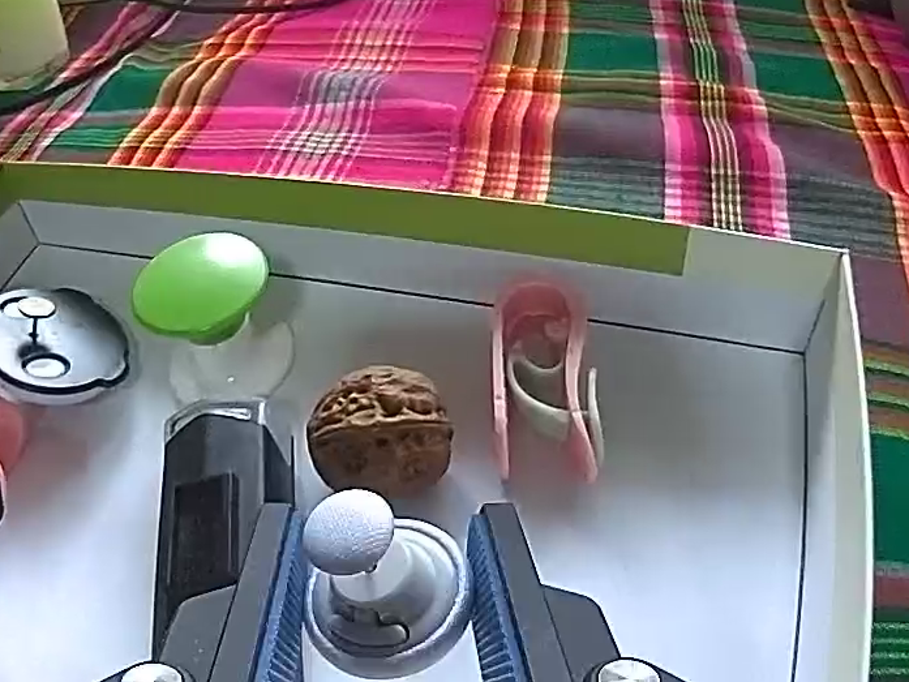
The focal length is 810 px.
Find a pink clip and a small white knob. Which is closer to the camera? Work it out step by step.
Pink clip: at (539, 327), depth ≈ 18.0 cm
Small white knob: at (351, 527), depth ≈ 10.0 cm
Comparison: 10.0 < 18.0
Answer: small white knob
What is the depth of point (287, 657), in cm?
9.6
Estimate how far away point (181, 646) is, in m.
0.086
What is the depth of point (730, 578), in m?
0.147
